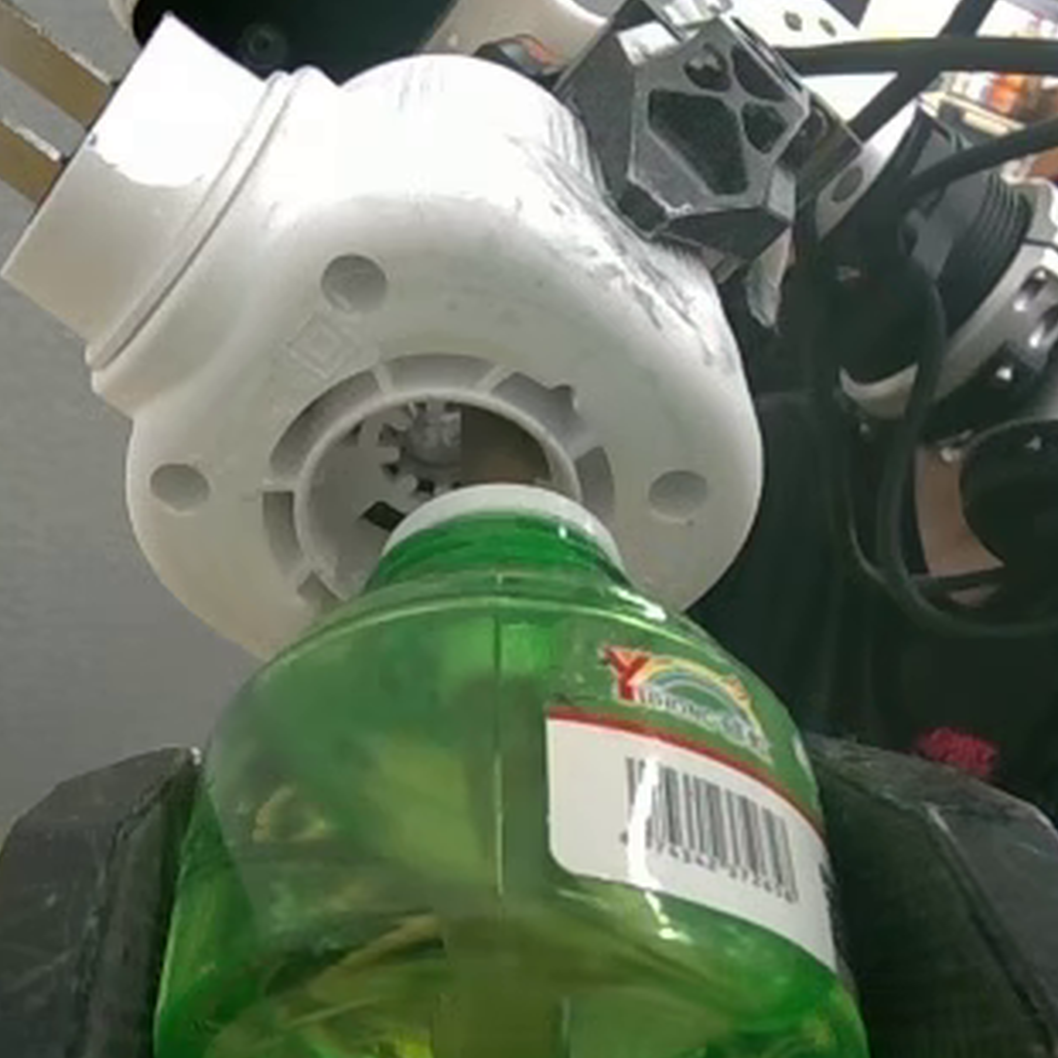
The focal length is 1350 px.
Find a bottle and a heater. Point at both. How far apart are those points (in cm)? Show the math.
Bottle: at (517, 933), depth ≈ 6.4 cm
Heater: at (418, 353), depth ≈ 11.9 cm
Gap across the image ≈ 4.1 cm
Depth gap = 11.9 - 6.4 = 5.5 cm
Straight-line distance = √(gap across the image² + depth gap²) = √(4.1² + 5.5²) = 6.9 cm
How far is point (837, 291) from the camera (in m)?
0.308
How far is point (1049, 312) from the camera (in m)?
0.306
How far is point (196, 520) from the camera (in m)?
0.128
